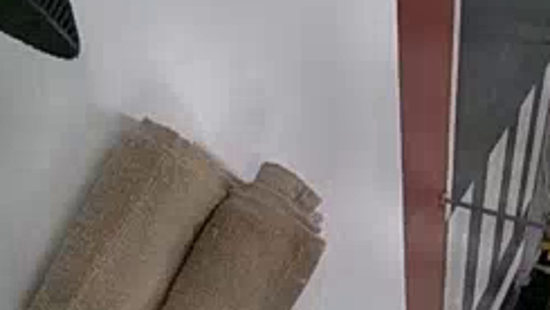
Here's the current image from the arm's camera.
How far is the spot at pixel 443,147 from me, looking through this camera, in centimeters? It's roughly 327.3 centimeters from the lens.
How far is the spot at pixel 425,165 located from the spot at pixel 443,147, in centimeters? I'd say 29.2 centimeters.
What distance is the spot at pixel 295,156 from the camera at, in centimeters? The depth is 41.2 centimeters.
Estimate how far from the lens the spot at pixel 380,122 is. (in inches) It's about 20.8 inches away.
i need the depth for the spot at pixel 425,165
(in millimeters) 3074 millimeters, roughly.
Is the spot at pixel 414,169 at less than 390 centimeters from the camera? yes
